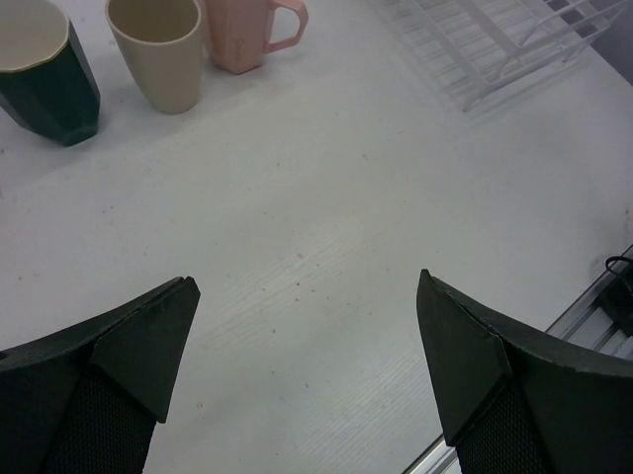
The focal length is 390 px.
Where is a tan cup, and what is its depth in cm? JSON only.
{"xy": [156, 32], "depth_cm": 37.5}
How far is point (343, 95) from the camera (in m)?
0.471
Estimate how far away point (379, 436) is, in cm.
33.8
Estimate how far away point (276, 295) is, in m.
0.367
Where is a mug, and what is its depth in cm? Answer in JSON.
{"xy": [240, 24], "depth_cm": 37.8}
